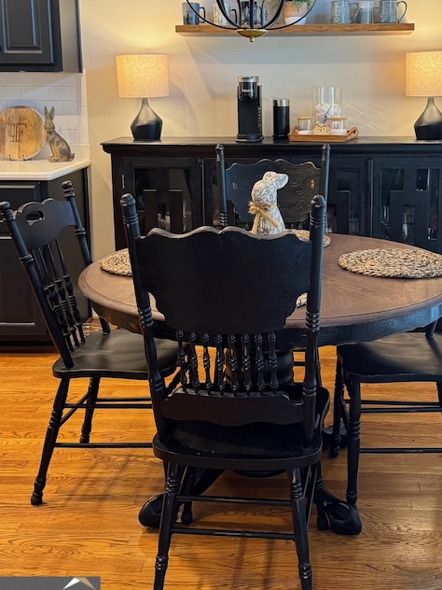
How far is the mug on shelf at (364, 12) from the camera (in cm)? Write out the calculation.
Endpoints: (363, 1), (363, 24)
Physical size ≈ 13.0 cm
Size in pixels = 24 - 1 = 23 px
Focal length ≈ 710 px
Depth = focal length · physical size / size in pixels = 710 · 13.0 / 23 = 401.3 cm
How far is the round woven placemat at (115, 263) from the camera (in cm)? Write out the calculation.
Endpoints: (99, 263), (130, 263)
Physical size ≈ 10.6 cm
Size in pixels = 130 - 99 = 31 px
Depth = focal length · physical size / size in pixels = 710 · 10.6 / 31 = 242.8 cm
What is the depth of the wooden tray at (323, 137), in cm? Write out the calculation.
Endpoints: (288, 136), (358, 134)
Physical size ≈ 37.2 cm
Size in pixels = √((358 - 288)² + (136 - 134)²) = 70 px
Depth = focal length · physical size / size in pixels = 710 · 37.2 / 70 = 377.3 cm
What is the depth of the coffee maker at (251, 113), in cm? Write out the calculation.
Endpoints: (249, 76), (249, 141)
Physical size ≈ 35.5 cm
Size in pixels = 141 - 76 = 65 px
Depth = focal length · physical size / size in pixels = 710 · 35.5 / 65 = 387.8 cm
